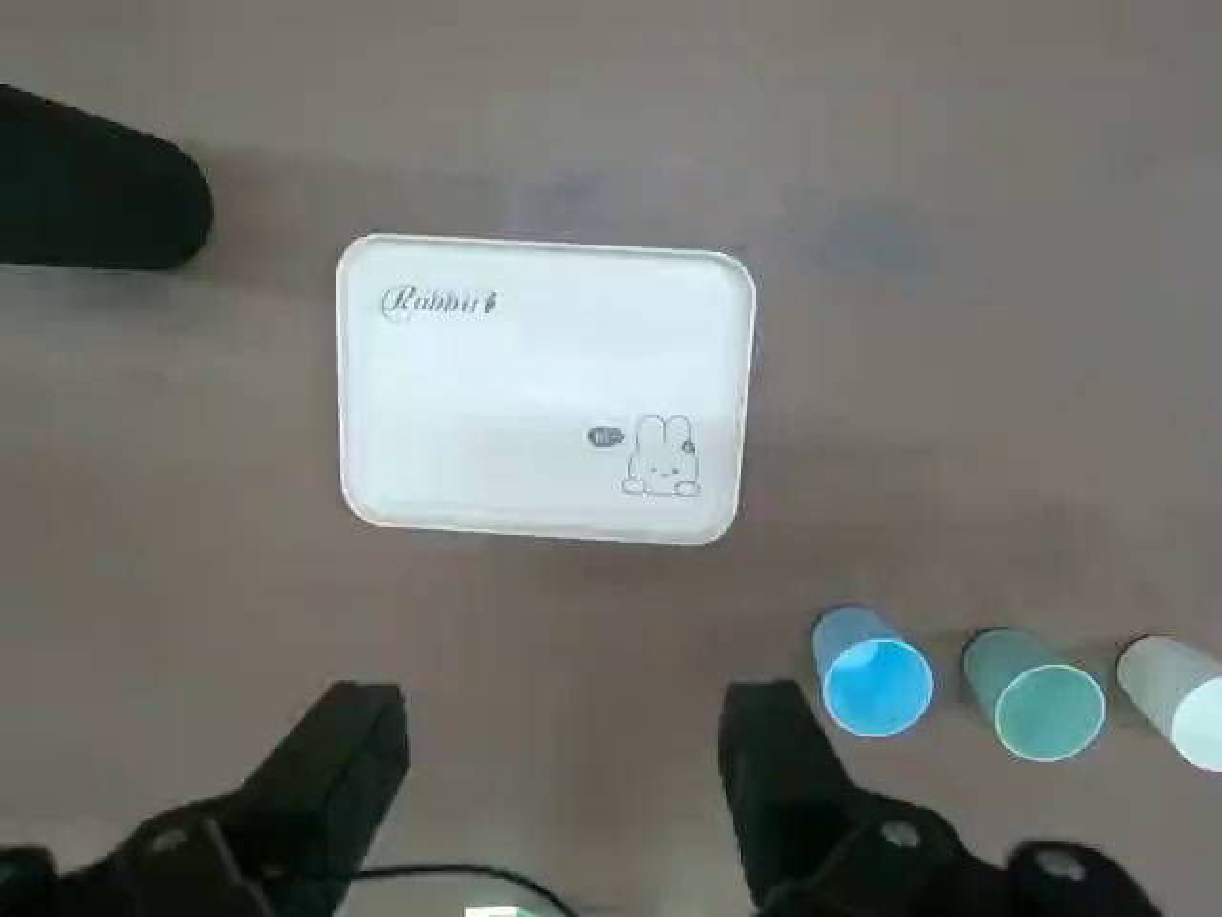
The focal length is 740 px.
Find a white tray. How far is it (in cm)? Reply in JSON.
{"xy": [548, 390], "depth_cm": 56.2}
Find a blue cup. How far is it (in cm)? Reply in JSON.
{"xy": [875, 673], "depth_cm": 57.7}
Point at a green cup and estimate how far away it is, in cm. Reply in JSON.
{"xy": [1033, 698], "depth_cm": 55.6}
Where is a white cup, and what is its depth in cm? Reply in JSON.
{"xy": [1173, 698], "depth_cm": 52.2}
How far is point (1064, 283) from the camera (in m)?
0.53
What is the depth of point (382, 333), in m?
0.56
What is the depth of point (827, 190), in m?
0.52
